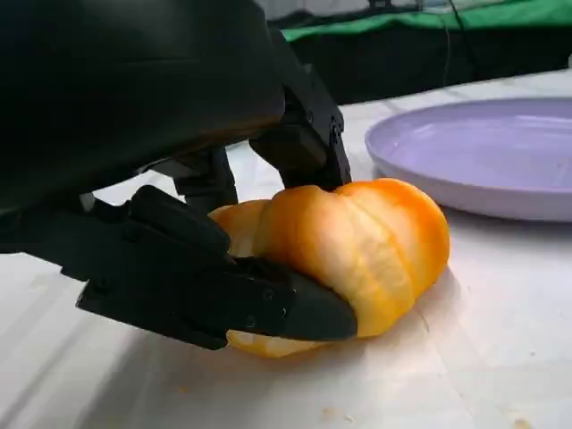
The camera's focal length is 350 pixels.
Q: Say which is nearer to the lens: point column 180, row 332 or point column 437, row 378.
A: point column 180, row 332
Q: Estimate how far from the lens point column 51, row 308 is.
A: around 17.2 centimetres
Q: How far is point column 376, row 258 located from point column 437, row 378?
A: around 4.3 centimetres
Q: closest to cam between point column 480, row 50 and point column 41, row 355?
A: point column 41, row 355
